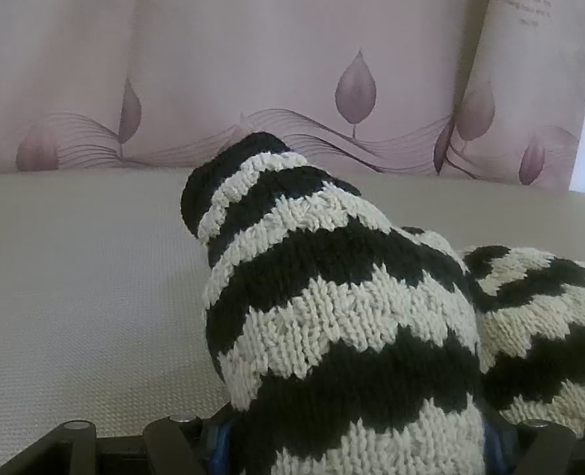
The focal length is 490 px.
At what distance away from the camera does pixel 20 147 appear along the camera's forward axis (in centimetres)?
53.9

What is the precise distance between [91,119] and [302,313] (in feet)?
1.73

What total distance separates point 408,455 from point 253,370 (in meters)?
0.04

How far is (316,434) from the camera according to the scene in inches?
3.38

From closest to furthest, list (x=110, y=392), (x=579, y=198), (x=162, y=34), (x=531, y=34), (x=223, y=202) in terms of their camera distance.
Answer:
1. (x=223, y=202)
2. (x=110, y=392)
3. (x=162, y=34)
4. (x=531, y=34)
5. (x=579, y=198)

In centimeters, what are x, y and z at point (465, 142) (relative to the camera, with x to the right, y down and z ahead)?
(23.8, -13.6, 63.8)

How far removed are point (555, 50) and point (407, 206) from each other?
1.110ft

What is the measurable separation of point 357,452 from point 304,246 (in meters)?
0.05

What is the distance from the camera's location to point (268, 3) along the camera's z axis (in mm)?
508

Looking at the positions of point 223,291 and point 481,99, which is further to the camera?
point 481,99

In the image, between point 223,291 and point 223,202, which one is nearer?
point 223,291

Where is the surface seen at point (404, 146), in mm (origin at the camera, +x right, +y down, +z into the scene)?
(151, -127, 647)

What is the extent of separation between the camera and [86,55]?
0.50 meters

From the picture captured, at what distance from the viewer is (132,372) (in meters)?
0.27

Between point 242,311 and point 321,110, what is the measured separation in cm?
52.5

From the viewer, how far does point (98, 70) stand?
1.664 feet

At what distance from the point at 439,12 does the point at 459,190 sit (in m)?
0.24

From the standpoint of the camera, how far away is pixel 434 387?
0.09 metres

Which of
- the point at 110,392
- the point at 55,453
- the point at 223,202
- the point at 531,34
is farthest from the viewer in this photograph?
the point at 531,34

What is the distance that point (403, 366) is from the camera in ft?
0.30

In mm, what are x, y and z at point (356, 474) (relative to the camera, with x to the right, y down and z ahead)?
(11, 43, 80)

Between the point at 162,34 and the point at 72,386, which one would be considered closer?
the point at 72,386

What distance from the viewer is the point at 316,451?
8.4cm
